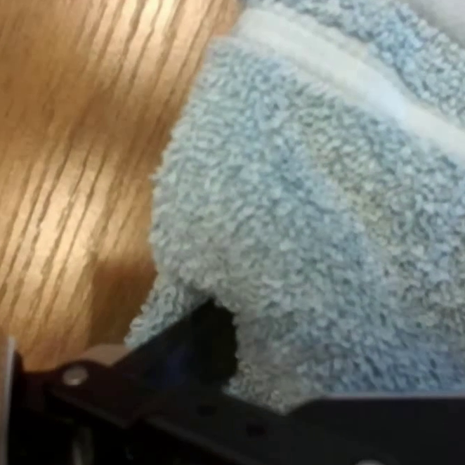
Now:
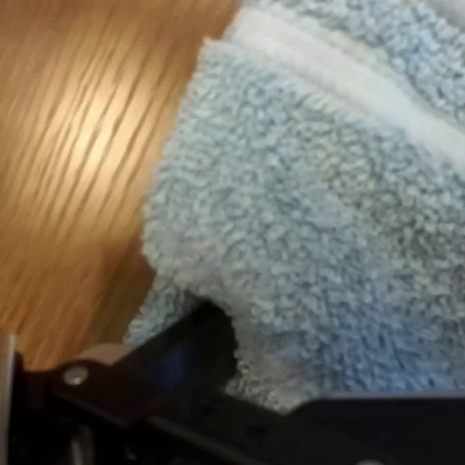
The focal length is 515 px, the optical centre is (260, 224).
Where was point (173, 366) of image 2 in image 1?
on the gripper
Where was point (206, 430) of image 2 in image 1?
on the gripper
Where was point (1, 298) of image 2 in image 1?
out of view
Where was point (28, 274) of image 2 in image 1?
out of view
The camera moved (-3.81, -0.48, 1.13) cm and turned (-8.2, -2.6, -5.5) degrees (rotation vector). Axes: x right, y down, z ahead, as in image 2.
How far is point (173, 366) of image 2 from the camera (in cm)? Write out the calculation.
Match in image 1: it moves with the camera, so can't triangulate
Depth ≈ 11.0 cm
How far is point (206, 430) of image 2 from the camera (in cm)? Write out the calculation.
Match in image 1: it moves with the camera, so can't triangulate
Depth ≈ 7.9 cm
